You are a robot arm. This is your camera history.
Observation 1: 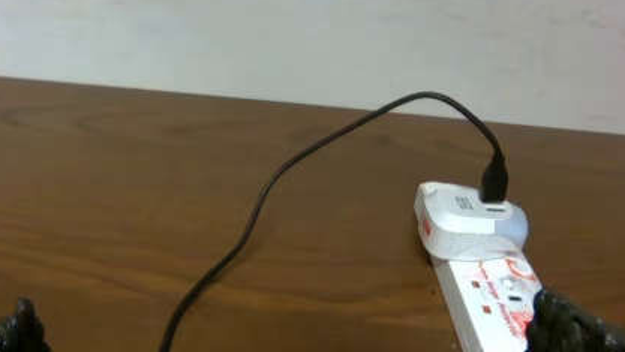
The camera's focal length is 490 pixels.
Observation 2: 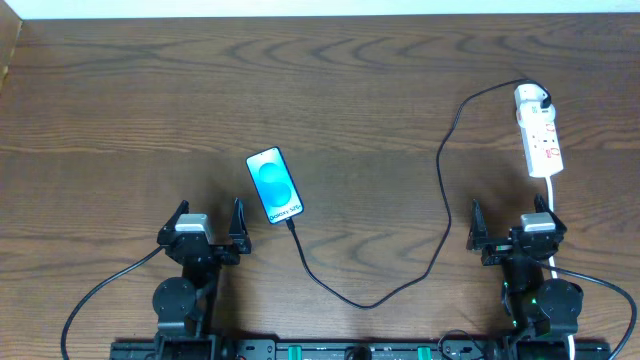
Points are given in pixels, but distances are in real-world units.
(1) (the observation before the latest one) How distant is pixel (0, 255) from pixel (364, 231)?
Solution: around 28.0 centimetres
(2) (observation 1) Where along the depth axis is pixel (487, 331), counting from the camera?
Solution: around 29.6 centimetres
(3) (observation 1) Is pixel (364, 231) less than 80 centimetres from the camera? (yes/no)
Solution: yes
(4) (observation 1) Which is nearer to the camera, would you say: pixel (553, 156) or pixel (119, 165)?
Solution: pixel (119, 165)
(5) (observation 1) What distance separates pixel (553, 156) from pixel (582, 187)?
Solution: around 6.5 centimetres
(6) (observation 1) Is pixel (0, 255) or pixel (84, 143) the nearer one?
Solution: pixel (0, 255)
